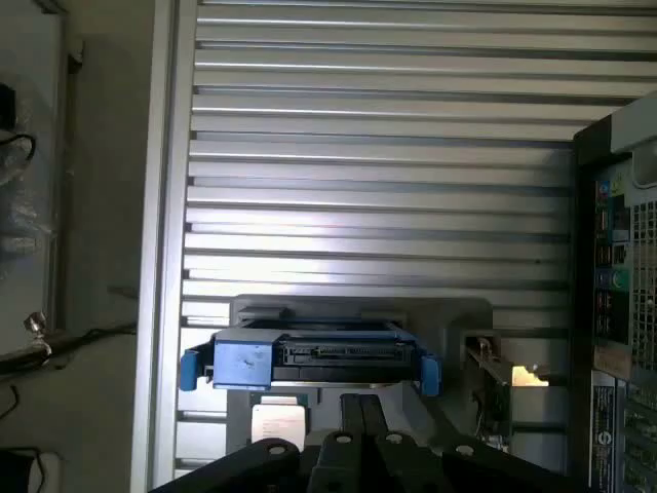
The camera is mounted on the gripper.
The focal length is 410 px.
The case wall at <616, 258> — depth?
11.6in
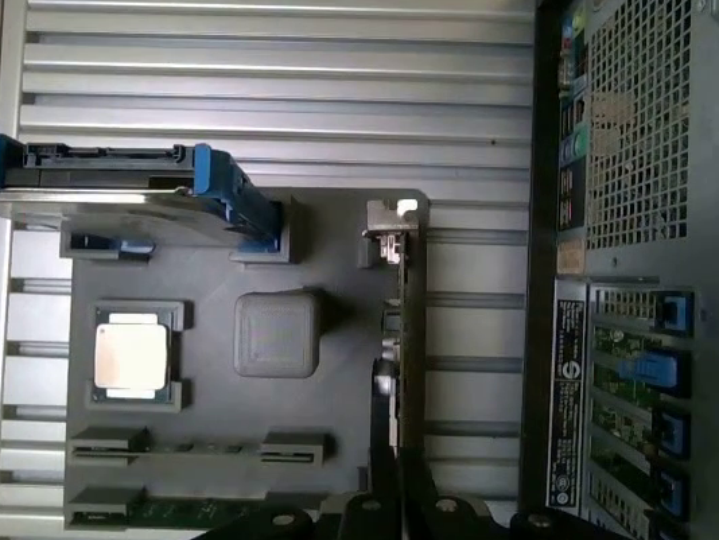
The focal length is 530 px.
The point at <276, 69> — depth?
13.2in
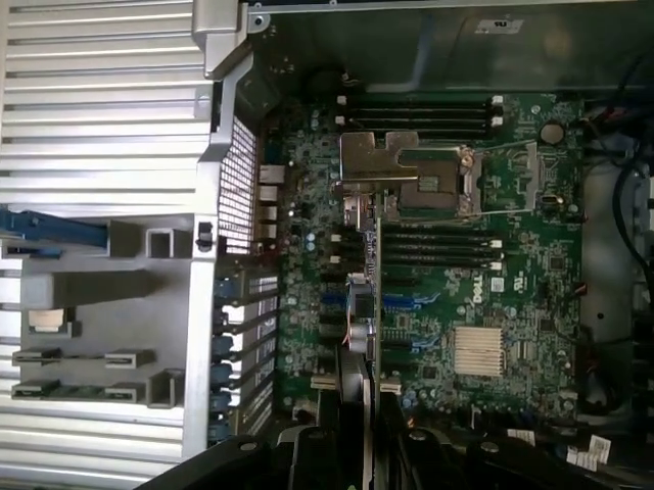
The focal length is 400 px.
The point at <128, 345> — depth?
17.5in
